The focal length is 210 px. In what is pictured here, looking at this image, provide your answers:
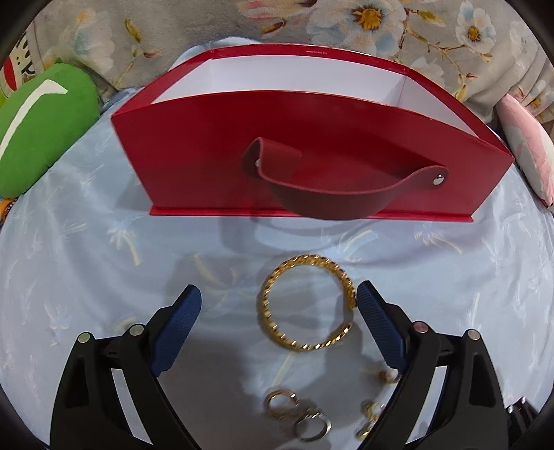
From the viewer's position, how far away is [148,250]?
0.14 m

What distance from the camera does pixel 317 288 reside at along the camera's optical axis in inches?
4.96

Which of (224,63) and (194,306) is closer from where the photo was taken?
(194,306)

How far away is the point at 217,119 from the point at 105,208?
6.18 inches

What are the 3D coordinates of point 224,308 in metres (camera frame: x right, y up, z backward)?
(-0.031, -0.050, -0.117)

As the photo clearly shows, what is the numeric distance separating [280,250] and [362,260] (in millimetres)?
57

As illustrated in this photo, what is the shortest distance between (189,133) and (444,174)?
0.17 m

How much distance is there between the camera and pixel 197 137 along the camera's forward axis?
106 mm

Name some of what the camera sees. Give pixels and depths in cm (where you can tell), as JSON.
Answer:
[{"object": "gold chain bracelet", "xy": [264, 307]}, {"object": "red box", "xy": [207, 138], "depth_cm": 10.7}, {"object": "pink pillow", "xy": [529, 155]}, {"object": "green cushion", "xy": [41, 127]}]

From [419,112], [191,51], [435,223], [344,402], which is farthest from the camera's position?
[191,51]

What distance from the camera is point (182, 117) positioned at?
0.10 meters

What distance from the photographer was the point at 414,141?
10.2 cm

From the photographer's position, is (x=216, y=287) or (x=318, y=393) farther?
(x=216, y=287)

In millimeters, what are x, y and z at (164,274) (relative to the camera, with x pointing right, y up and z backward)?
(-77, -34, -128)

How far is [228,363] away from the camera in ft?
0.32

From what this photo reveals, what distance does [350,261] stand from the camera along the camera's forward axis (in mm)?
137

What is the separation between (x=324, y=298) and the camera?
12.2cm

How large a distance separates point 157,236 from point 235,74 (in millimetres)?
268
